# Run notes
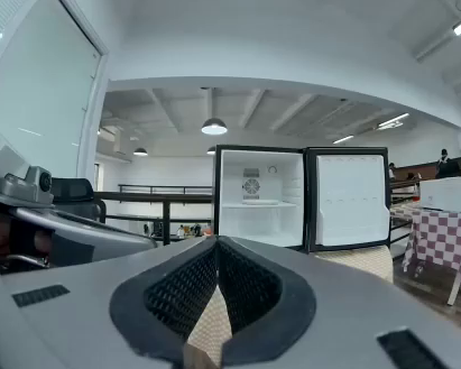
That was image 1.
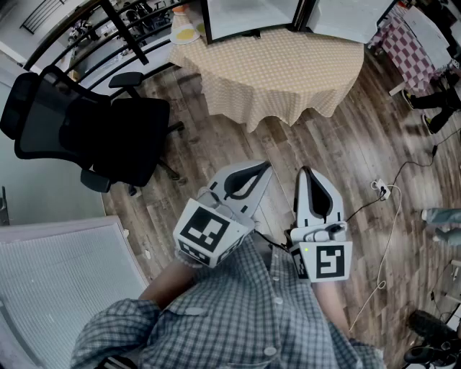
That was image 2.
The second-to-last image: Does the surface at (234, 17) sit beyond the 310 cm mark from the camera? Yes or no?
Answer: no
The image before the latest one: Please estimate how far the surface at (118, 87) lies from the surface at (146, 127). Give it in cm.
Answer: Roughly 286 cm.
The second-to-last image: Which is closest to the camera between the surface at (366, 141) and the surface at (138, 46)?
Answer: The surface at (138, 46) is closer to the camera.
